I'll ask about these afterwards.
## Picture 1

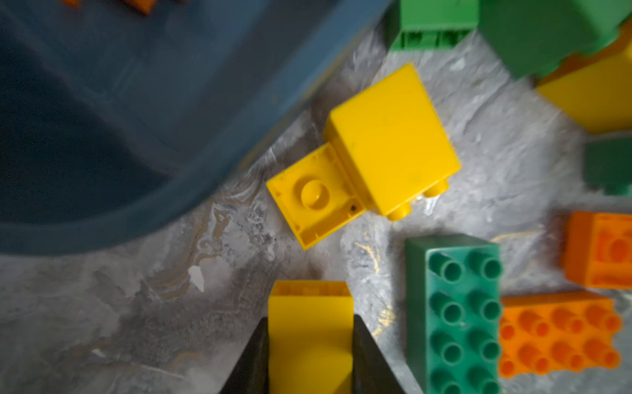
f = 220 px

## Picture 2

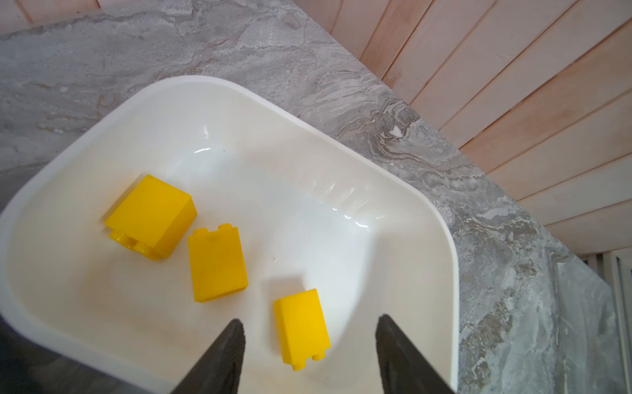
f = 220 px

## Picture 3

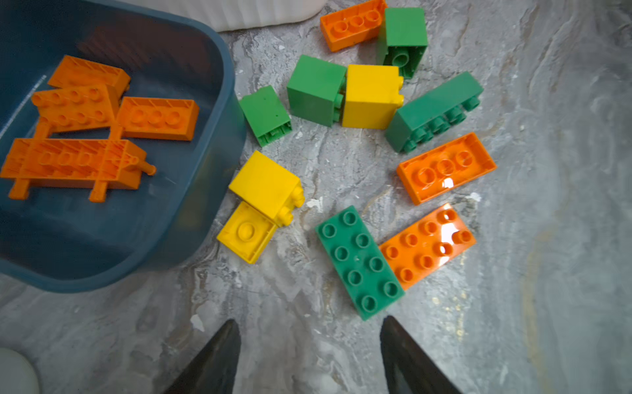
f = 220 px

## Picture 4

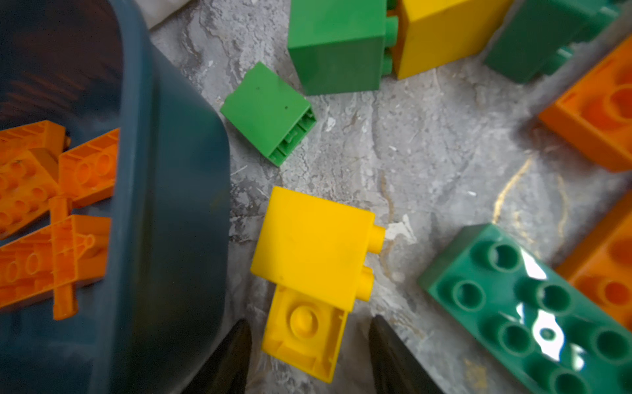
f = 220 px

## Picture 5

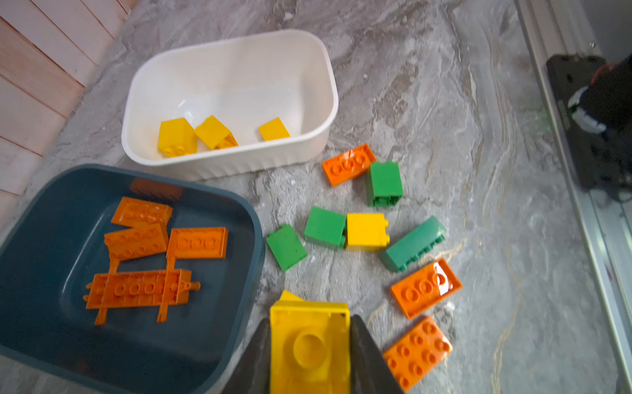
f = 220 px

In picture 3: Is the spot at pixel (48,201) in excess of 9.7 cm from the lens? yes
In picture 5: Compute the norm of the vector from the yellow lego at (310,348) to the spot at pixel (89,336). 27.3 cm
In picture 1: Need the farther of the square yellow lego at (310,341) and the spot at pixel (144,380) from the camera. the spot at pixel (144,380)
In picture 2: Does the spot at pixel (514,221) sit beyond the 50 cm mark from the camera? no
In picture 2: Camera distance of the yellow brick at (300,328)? 15.8 cm
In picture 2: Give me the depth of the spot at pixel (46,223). 10.7 cm
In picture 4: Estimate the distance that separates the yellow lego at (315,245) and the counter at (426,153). 6.8 cm
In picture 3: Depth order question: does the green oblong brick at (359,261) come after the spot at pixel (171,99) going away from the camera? no
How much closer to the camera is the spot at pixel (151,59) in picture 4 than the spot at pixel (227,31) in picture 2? 21.6 cm
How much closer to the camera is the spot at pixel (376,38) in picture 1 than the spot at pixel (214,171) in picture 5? 16.7 cm
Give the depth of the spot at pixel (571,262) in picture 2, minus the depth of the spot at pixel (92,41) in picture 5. -8.5 cm
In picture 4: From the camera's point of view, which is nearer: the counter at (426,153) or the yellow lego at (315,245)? the yellow lego
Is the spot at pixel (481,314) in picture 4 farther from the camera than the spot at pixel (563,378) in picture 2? no
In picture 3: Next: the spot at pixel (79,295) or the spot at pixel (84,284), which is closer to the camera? the spot at pixel (84,284)
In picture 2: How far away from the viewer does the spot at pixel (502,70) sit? 31.8 cm
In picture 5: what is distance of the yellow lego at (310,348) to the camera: 8.3 cm
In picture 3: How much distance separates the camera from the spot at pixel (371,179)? 18.1 cm
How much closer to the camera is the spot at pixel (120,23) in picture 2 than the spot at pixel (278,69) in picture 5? 9.0 cm
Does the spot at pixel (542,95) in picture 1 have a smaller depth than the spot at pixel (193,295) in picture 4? no
